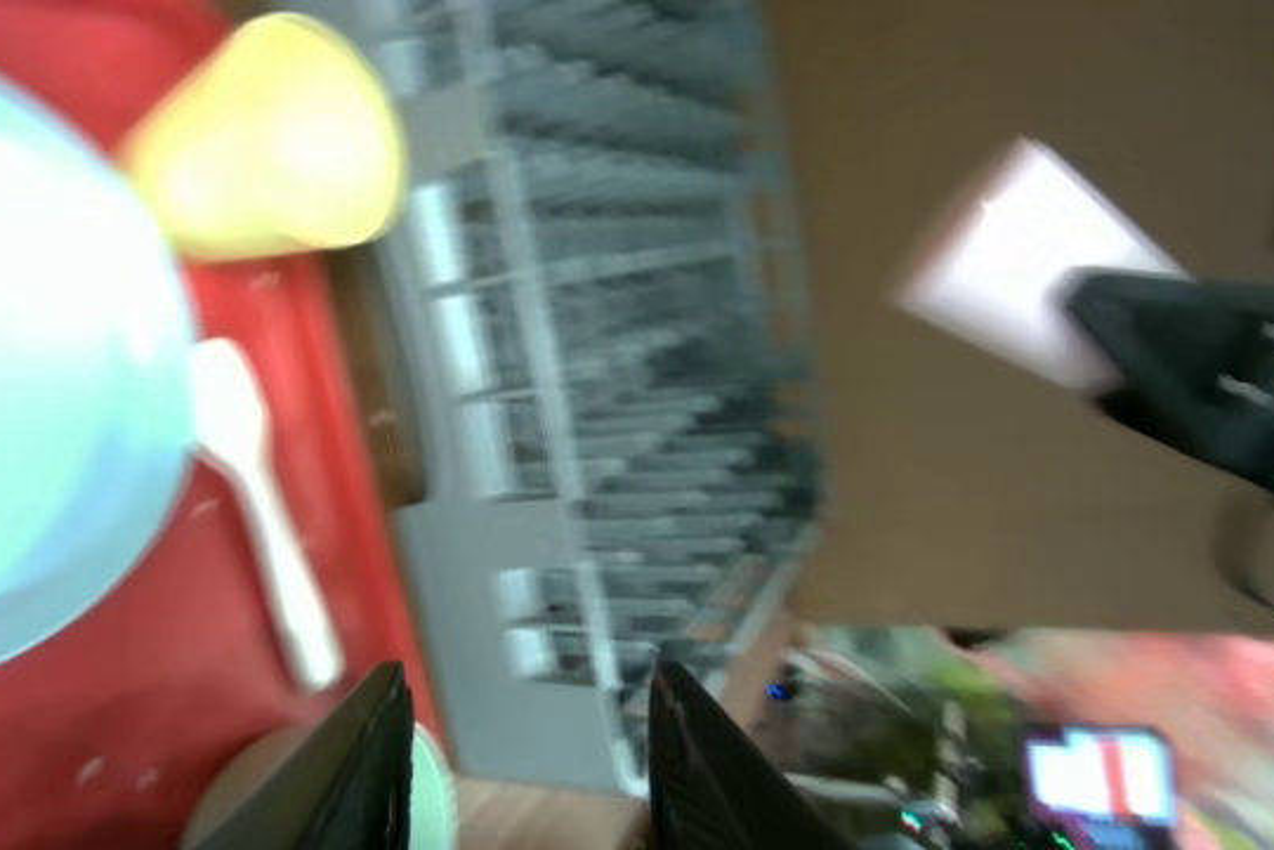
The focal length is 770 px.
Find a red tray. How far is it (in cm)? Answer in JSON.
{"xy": [67, 752], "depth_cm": 25.3}
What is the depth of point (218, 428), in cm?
30.0
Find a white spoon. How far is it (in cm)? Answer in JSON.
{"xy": [230, 397], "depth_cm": 30.5}
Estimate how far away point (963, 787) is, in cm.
205.0
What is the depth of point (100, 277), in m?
0.266
